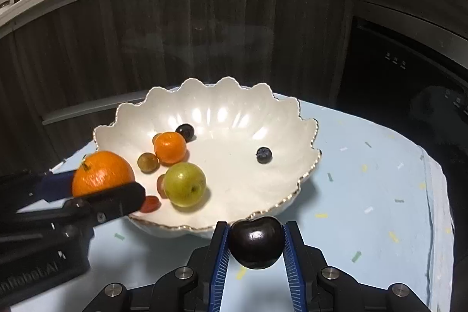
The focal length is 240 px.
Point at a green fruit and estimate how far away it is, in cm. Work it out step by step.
Location: (184, 184)
Endpoints: (169, 168), (201, 200)
Size in pixels = sqrt((201 - 169)^2 + (200 - 168)^2) = 45 px
Physical size ≈ 4.7 cm
Distance = focal length * physical size / size in pixels = 240 * 4.7 / 45 = 25.1 cm
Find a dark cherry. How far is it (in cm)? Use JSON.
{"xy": [255, 244], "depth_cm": 10.3}
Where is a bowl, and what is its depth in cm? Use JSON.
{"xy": [234, 119], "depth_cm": 36.9}
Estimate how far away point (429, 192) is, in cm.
27.1
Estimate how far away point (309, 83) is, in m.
0.709
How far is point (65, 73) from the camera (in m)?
0.478
